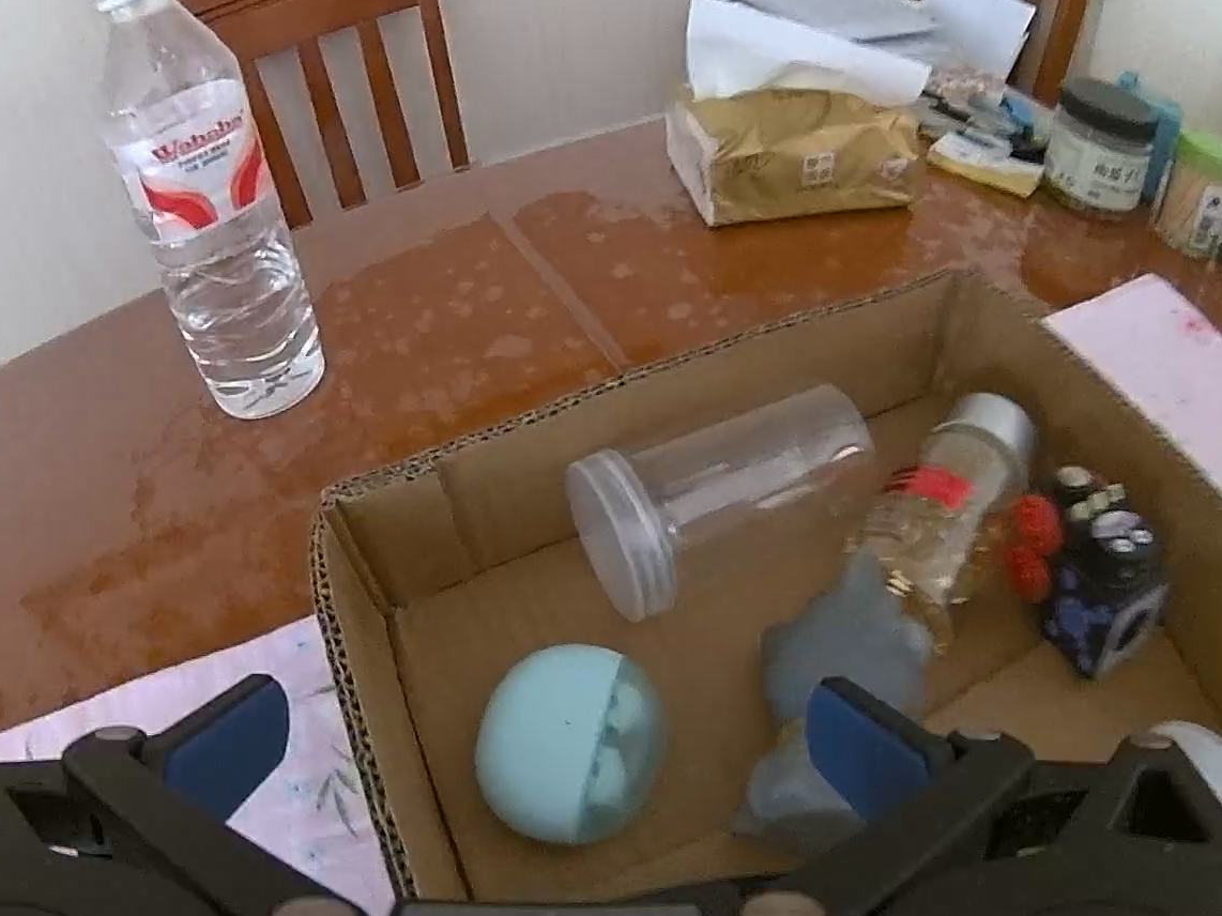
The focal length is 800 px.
**Question:** Determine whether the cardboard box located at (1136, 408) must move left or right to become horizontally centred in the image.
[a] right
[b] left
**Answer:** [b]

**Question:** The cardboard box located at (1136, 408) doesn't move. Which way, right or left, does the light blue ball need to travel in the image to reach it?
[a] left
[b] right
**Answer:** [b]

**Question:** Quick one: the light blue ball narrower than 8cm?
[a] Yes
[b] No
**Answer:** [a]

